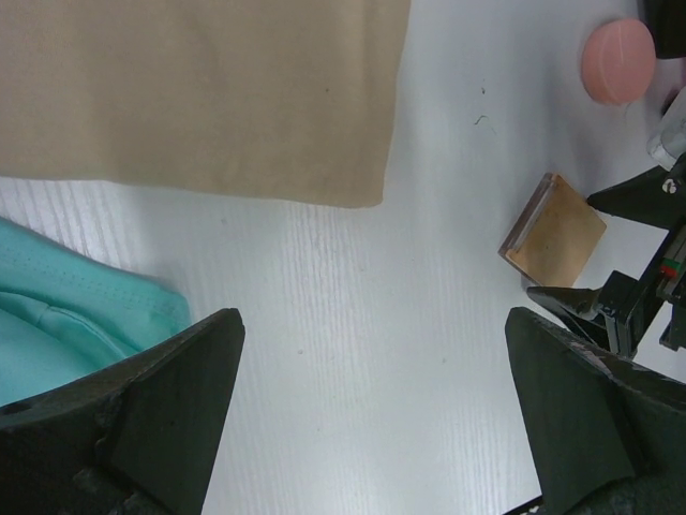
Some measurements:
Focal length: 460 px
How far is pixel [505, 343] from where the picture was taken (centimetres)? -> 32.6
What distance separates pixel [245, 449] from the camera (centimetres)? -> 27.0
Is pixel [474, 368] at a shallower depth than pixel [69, 481]? Return a boolean. -> false
how much farther is pixel [351, 464] compared to pixel [250, 224]
In centimetres, please. -> 5.1
Work out how far pixel [551, 182] is from the camera's viewpoint. In centimetres, please. -> 30.3
